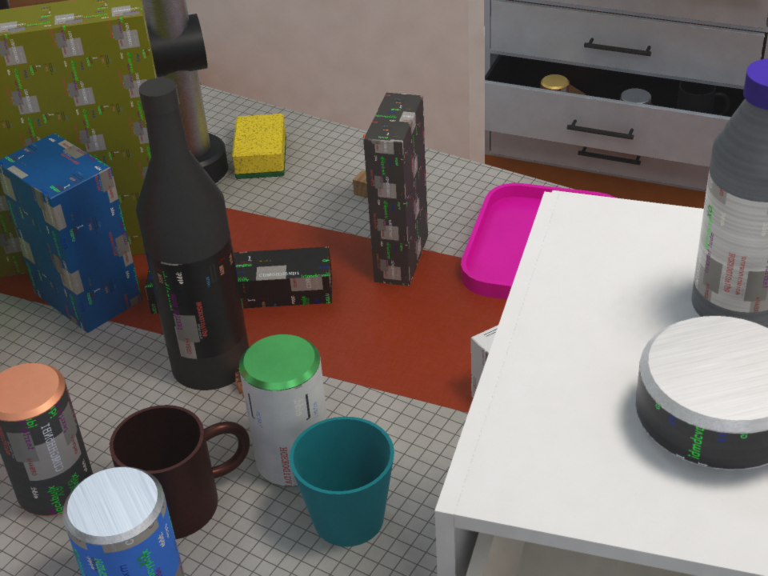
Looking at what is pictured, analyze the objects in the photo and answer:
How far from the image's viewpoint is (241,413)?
1105 mm

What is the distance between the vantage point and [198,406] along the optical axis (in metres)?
1.115

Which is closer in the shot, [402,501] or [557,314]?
[557,314]

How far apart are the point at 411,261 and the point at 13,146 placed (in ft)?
1.346

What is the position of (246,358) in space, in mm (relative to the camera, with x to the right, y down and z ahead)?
(-112, 57, 980)

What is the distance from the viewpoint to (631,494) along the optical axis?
0.593 metres

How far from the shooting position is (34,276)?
123.0 centimetres

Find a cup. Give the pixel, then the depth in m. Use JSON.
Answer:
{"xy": [343, 468], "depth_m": 1.007}

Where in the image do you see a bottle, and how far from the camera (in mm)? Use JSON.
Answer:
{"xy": [188, 250], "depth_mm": 1027}

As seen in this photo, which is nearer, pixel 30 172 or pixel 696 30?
pixel 30 172

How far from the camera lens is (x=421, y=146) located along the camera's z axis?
120.8 centimetres

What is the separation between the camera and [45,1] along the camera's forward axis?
253.3 centimetres

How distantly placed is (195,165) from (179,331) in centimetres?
16.3

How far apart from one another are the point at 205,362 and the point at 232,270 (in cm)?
9.4

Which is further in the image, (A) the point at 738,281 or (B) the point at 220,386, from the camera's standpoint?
(B) the point at 220,386

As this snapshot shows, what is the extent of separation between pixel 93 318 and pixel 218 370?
16.4cm

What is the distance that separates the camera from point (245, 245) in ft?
4.273

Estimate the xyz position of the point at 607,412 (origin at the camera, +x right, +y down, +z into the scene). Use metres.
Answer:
(0.118, 0.066, 0.637)

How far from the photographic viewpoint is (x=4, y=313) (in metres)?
1.235
